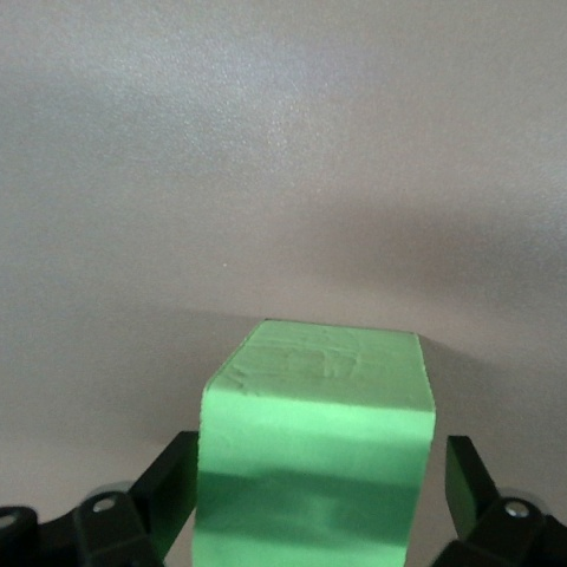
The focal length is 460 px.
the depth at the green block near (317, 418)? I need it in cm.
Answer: 11.6 centimeters
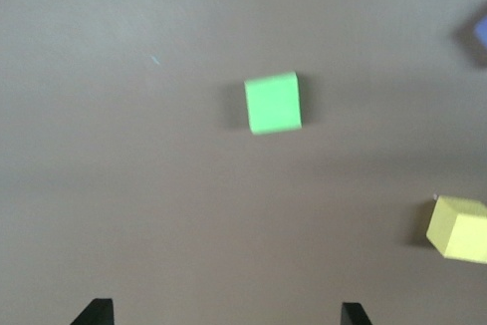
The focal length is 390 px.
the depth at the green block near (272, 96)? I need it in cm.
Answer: 44.5 centimeters
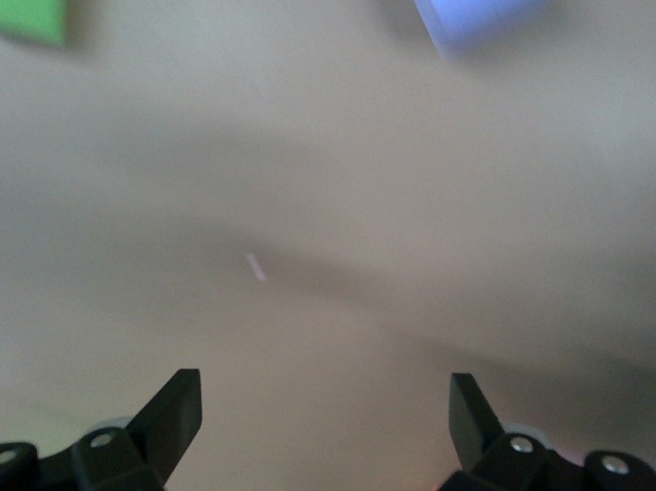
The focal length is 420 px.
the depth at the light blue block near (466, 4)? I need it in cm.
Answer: 19.3 centimeters
